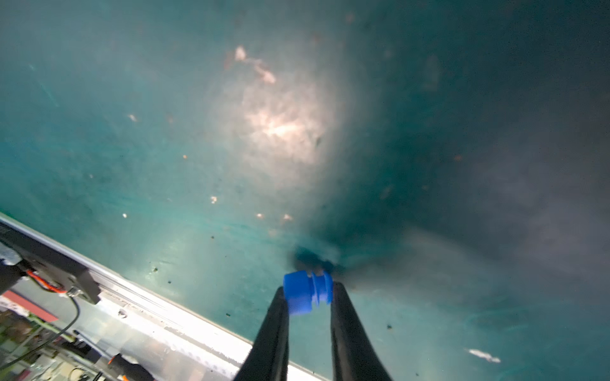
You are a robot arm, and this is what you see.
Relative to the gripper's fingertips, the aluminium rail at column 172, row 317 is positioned 12.5 cm to the left, 10.9 cm down and 6.0 cm forward.
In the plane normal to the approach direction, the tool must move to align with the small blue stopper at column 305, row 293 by 0.0 cm to the left and 1.2 cm up.
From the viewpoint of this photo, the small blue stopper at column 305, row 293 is 8.4 cm away.
